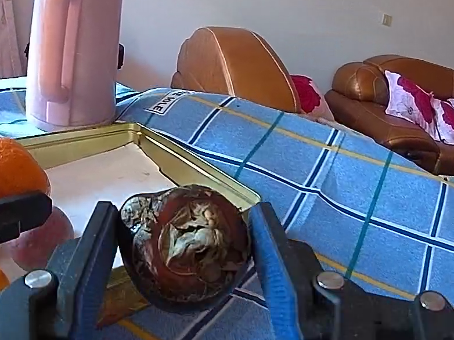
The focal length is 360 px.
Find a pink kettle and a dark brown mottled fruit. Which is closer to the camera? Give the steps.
Pink kettle: pixel (78, 0), depth ≈ 39.9 cm
Dark brown mottled fruit: pixel (188, 252), depth ≈ 9.7 cm
Comparison: 9.7 < 39.9
Closer to the camera: dark brown mottled fruit
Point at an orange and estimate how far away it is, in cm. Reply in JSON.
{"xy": [1, 170], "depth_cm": 15.5}
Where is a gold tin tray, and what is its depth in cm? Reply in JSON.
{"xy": [53, 149], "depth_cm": 35.7}
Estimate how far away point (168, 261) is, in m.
0.098
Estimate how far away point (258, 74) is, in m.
1.328
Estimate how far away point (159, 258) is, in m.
0.099
